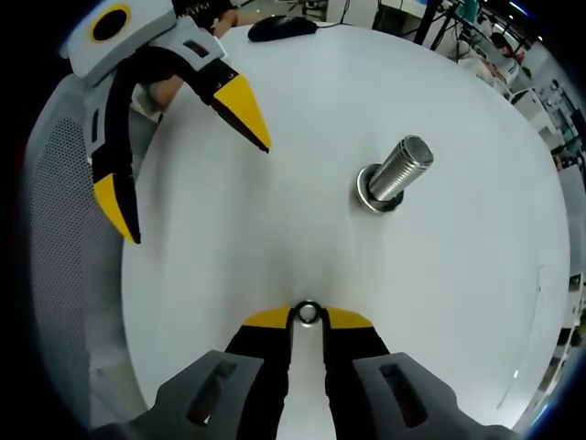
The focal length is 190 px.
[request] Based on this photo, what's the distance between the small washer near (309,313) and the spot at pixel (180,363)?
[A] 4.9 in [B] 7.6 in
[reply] [A] 4.9 in
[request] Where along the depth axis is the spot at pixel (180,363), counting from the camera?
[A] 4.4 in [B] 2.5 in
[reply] [A] 4.4 in
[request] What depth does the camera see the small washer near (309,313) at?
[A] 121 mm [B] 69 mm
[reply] [A] 121 mm
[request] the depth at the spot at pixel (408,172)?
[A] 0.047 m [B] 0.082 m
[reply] [B] 0.082 m
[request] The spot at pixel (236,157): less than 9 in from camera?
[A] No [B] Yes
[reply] [B] Yes
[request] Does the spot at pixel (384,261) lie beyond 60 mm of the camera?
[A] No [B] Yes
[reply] [B] Yes
